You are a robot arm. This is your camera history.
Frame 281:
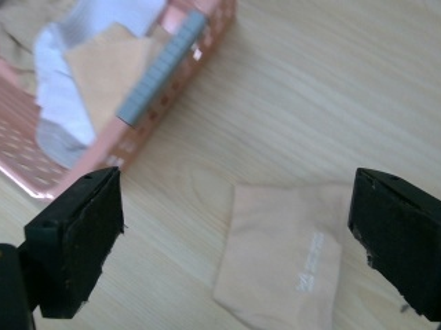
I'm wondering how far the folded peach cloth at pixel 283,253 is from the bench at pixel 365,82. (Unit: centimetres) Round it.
15 centimeters.
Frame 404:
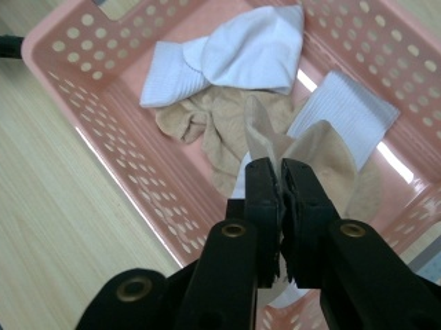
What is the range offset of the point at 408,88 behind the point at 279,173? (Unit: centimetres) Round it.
10 centimeters.
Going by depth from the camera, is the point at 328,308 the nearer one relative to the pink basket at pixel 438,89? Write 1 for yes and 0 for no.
1
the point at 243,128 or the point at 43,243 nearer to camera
The point at 243,128.
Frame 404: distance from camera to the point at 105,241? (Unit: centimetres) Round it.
28 centimeters.
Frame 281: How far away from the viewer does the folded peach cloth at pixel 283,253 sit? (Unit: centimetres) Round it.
23 centimeters.
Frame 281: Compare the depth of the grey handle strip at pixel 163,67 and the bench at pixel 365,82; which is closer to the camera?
The grey handle strip.
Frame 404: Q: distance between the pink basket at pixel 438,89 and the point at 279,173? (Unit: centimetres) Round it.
16 centimeters.
